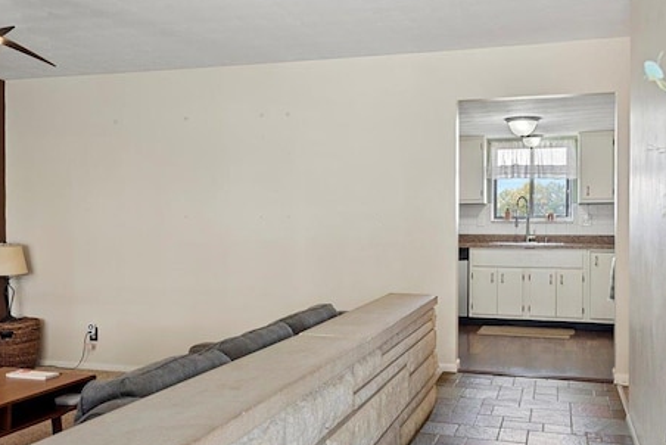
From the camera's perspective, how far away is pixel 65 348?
615 cm

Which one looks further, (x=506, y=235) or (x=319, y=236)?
(x=506, y=235)

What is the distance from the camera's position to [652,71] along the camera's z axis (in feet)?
3.00

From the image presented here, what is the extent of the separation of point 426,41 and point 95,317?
3825 mm

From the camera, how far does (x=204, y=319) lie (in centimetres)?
577

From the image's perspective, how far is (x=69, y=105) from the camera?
6.15m

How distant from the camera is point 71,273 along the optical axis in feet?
20.2

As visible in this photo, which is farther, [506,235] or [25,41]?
[506,235]

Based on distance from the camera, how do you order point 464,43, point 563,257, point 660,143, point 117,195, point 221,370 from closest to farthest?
point 221,370, point 660,143, point 464,43, point 117,195, point 563,257

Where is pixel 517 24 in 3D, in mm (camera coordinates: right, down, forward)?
(1247, -1334, 4408)

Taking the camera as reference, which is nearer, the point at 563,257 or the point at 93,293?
the point at 93,293

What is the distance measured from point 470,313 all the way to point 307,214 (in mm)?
3026

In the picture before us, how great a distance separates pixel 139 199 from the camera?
19.5ft

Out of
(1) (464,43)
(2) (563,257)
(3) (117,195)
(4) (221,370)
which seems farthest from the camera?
(2) (563,257)

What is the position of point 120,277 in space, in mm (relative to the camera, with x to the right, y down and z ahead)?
(-1935, 504, 6007)

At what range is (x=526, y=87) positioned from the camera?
494 centimetres

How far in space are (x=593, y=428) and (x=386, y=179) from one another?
2.45m

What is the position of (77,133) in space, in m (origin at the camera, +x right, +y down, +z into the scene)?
(-2.36, -0.82, 6.13)

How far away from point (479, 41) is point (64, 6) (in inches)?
112

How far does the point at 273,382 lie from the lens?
1.76 meters

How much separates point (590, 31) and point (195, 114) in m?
3.27

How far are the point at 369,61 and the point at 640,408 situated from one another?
130 inches

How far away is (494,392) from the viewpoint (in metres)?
4.46
